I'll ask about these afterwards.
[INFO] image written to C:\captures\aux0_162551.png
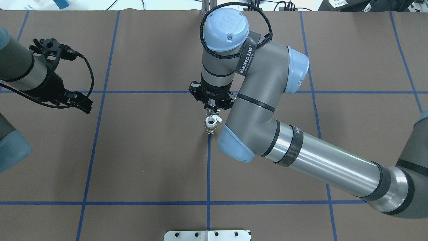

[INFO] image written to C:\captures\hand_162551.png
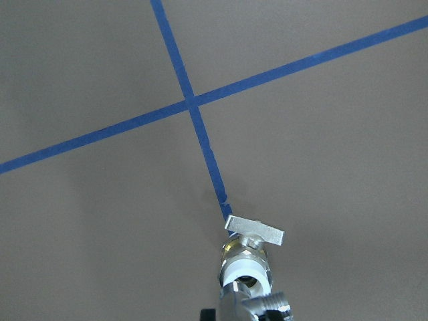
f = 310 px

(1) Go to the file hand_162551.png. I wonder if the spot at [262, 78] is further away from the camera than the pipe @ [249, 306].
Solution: Yes
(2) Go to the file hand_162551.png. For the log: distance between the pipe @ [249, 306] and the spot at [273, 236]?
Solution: About 10.4cm
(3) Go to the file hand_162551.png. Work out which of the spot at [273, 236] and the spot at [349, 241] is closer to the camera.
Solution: The spot at [273, 236]
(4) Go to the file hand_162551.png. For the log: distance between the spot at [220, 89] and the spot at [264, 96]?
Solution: About 4.3cm
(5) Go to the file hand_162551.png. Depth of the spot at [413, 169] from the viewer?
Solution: About 28.8cm
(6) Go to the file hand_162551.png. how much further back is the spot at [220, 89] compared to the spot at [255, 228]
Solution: About 4.3cm
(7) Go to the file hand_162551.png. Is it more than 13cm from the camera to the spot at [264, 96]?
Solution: Yes
